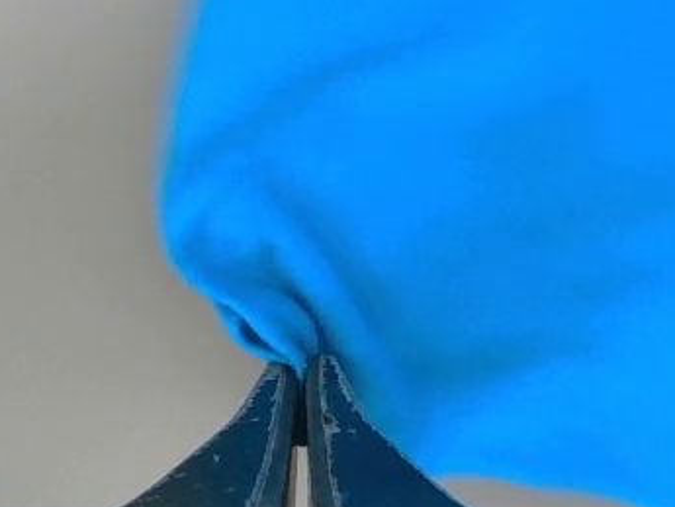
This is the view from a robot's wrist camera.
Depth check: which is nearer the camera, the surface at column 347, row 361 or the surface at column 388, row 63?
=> The surface at column 388, row 63
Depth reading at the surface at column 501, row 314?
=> 15.9 cm
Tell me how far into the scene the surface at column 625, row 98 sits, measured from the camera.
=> 14.4 cm
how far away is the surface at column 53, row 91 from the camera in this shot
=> 14.3 cm
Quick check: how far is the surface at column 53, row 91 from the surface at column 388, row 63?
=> 6.3 cm
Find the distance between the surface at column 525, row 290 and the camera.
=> 15.7 cm
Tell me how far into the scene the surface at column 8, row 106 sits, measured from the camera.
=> 14.5 cm
